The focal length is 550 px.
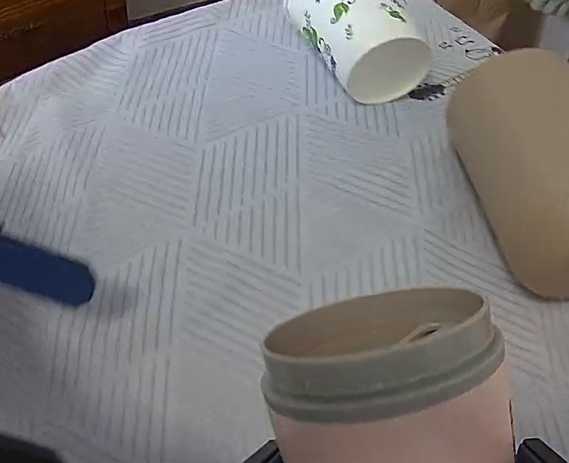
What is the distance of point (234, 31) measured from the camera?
0.36 m

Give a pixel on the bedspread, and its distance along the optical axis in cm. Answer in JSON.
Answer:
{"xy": [155, 162], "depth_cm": 28.6}

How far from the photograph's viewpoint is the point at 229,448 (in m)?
0.20

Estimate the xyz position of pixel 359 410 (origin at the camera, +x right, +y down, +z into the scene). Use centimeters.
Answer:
(1.3, 3.3, 9.8)

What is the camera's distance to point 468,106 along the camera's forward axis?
0.25m

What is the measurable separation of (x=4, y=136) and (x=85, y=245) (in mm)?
108

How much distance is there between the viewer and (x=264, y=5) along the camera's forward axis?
379 millimetres

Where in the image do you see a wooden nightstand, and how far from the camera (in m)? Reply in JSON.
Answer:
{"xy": [12, 4], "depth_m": 0.871}

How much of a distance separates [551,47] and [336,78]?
947 mm

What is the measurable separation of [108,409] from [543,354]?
7.37 inches

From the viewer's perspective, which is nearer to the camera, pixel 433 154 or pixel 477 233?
pixel 477 233

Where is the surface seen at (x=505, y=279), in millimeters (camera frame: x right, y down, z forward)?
(103, 21, 248)

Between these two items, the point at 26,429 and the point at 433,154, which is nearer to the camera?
the point at 26,429

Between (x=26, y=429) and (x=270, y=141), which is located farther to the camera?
(x=270, y=141)

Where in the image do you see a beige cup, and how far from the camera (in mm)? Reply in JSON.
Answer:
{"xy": [554, 178], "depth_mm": 210}

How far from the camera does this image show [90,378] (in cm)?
21.4

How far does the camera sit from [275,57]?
1.129ft

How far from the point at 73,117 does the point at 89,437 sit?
0.612 feet

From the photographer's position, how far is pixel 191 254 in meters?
0.25

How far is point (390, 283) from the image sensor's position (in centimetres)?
24.4
